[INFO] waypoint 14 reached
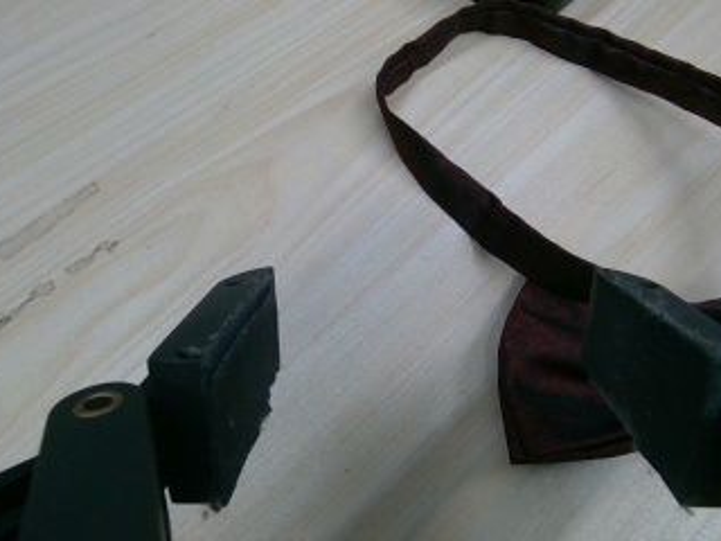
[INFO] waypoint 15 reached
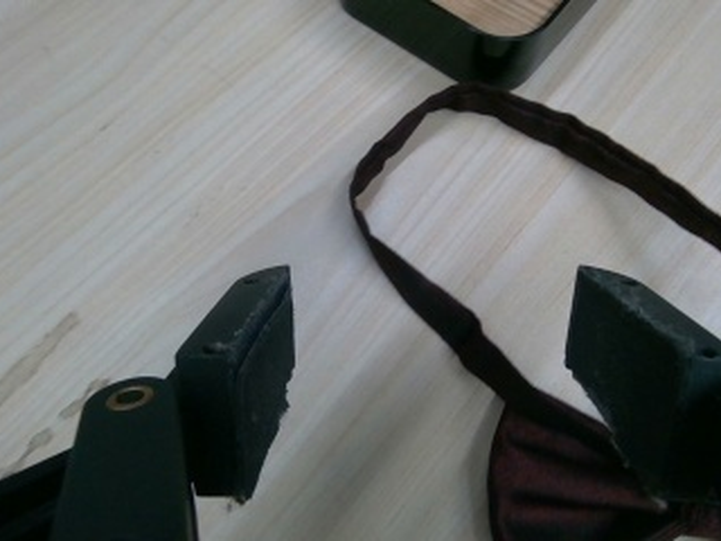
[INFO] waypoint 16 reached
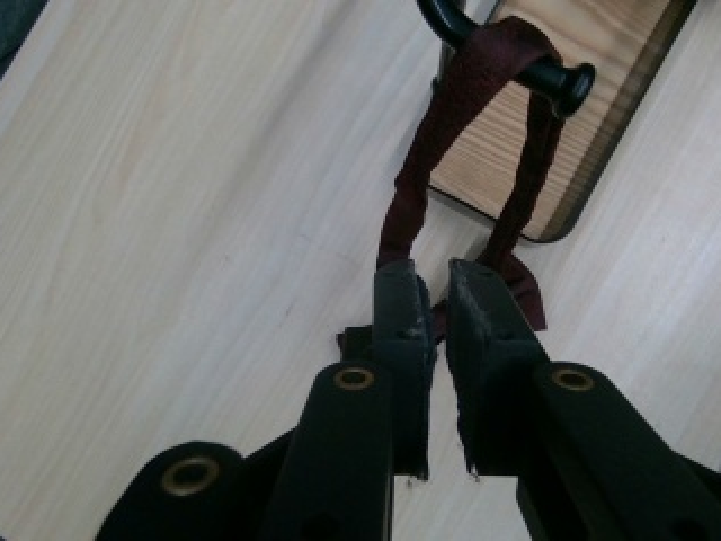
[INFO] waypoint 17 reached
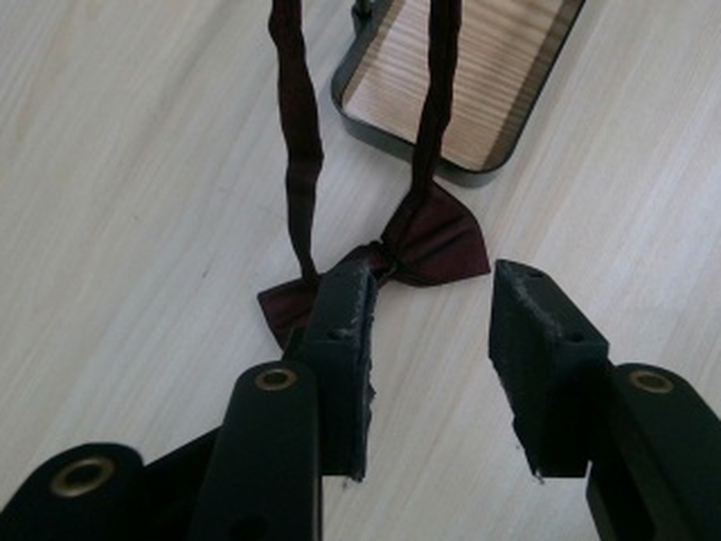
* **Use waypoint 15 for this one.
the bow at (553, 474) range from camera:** 13.7 cm
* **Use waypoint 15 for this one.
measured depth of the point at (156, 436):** 6.2 cm
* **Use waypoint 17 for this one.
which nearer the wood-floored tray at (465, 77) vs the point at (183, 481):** the point at (183, 481)
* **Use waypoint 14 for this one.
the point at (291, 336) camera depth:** 14.5 cm
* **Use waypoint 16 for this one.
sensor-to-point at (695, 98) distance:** 28.0 cm
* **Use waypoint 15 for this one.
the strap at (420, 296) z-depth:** 16.6 cm
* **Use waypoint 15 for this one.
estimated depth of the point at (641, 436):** 7.6 cm
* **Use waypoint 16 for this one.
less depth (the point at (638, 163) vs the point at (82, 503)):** the point at (638, 163)
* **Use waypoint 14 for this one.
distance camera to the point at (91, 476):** 5.5 cm
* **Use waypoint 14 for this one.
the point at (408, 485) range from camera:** 12.4 cm
